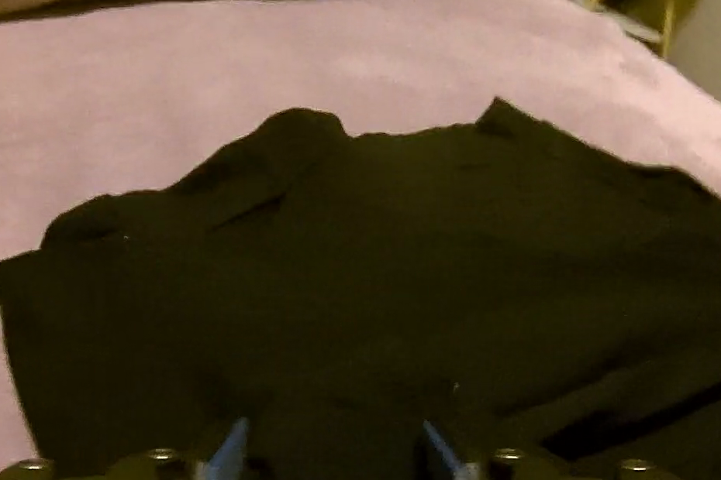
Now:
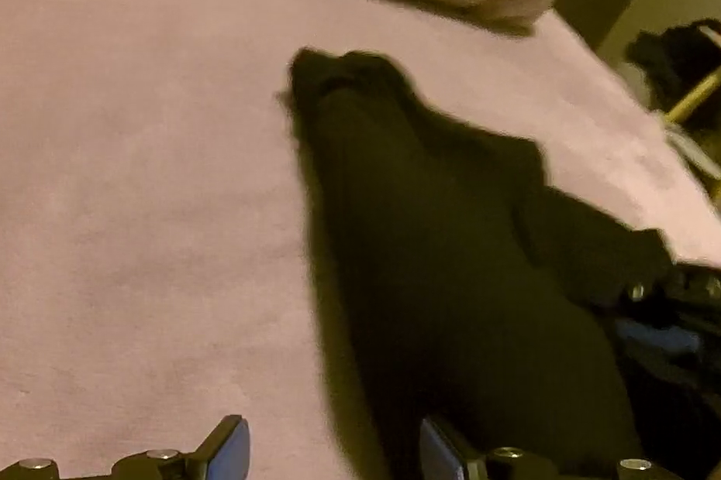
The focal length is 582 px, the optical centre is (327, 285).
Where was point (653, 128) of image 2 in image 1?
[611, 27]
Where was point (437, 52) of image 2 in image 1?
[410, 33]
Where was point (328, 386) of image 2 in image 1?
hidden
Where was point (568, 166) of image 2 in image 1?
[580, 104]
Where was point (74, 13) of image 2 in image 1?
[67, 127]
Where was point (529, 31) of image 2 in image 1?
out of view
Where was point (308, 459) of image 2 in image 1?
out of view
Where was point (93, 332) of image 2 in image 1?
hidden
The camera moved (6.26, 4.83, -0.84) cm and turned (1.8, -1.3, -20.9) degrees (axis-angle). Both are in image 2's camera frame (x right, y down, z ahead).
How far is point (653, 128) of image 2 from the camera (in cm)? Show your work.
Same point in image 1: (611, 27)
Lens distortion: too large to triangulate
Estimated depth ≈ 71.3 cm
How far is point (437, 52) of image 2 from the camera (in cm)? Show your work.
Same point in image 1: (410, 33)
Lens distortion: too large to triangulate
Estimated depth ≈ 53.0 cm
